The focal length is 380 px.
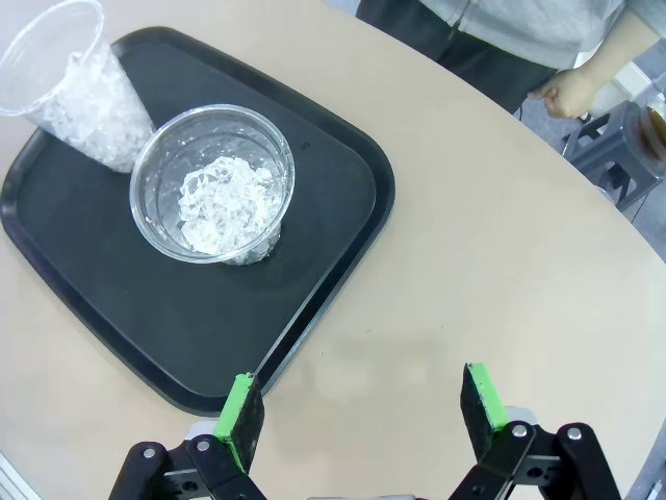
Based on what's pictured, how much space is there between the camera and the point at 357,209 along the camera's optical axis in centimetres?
30.2

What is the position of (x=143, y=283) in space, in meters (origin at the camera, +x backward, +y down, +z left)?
(-0.279, 0.020, 0.157)

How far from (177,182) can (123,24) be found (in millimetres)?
299

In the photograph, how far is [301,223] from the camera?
296mm

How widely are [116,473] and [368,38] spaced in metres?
0.49

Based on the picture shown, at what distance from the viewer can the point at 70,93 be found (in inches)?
6.26

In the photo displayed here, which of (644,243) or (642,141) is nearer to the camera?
(644,243)

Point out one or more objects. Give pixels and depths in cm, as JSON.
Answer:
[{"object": "shorter cup", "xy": [213, 188], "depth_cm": 23.1}]

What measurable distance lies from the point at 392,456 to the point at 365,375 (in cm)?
7.3

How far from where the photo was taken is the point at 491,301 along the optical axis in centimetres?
29.5

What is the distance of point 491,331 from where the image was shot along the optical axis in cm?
29.0

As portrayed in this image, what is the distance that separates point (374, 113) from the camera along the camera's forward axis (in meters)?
0.32

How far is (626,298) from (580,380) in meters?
0.11

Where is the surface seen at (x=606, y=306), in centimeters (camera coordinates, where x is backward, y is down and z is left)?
(-30.0, 4.7, -27.4)

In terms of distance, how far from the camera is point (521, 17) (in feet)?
1.17

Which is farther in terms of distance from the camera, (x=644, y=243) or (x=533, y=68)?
(x=533, y=68)

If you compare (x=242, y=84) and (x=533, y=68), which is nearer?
(x=242, y=84)

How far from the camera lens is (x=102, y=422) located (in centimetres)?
25.8
